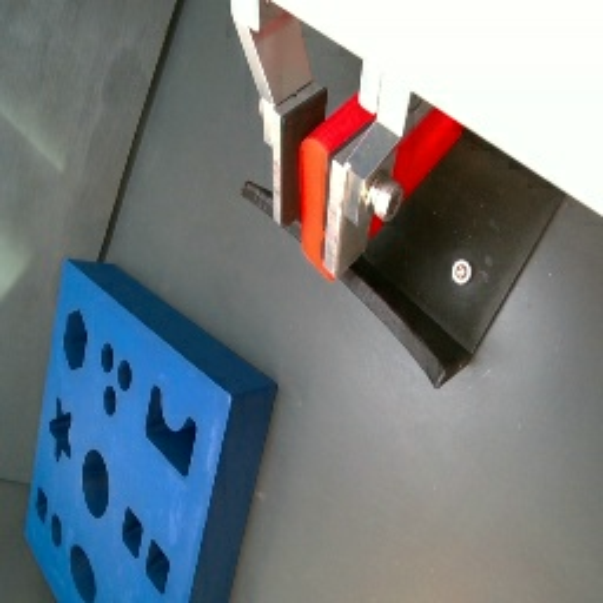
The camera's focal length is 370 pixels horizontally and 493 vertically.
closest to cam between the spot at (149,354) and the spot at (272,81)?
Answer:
the spot at (272,81)
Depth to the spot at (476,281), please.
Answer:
19.3cm
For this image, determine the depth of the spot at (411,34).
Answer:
7.3cm
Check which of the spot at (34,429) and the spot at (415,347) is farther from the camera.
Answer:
the spot at (34,429)
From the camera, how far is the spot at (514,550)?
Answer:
18.7cm
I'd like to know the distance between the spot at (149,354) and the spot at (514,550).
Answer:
24.5cm
